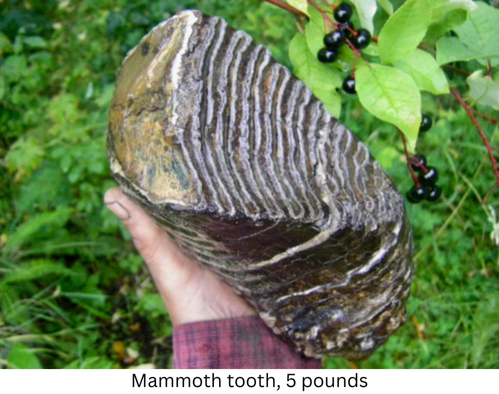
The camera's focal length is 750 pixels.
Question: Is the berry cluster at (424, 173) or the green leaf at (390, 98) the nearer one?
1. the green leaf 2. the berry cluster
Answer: 1. the green leaf

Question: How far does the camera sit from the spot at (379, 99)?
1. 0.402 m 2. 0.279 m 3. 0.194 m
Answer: 1. 0.402 m

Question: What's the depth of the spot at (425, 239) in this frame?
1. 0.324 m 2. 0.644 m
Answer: 2. 0.644 m

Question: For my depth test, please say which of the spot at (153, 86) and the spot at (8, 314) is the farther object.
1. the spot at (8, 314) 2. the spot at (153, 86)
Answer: 1. the spot at (8, 314)

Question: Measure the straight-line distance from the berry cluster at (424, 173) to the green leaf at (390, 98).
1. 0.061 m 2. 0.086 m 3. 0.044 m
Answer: 2. 0.086 m

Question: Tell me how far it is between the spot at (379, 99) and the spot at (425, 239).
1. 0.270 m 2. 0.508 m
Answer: 1. 0.270 m

